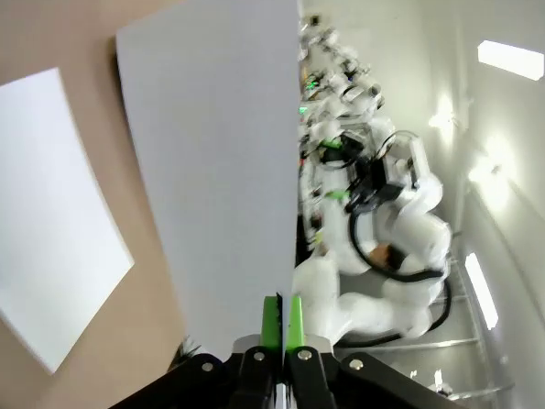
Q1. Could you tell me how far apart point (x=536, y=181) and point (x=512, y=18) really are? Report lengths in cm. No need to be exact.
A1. 146

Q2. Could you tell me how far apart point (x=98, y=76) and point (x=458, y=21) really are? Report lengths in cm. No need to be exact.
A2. 421

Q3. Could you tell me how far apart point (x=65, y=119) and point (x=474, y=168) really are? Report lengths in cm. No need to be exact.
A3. 419

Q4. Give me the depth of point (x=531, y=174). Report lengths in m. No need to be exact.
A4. 2.26

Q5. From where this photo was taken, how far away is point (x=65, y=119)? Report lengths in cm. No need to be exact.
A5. 34

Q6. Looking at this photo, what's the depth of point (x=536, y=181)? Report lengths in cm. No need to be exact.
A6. 219

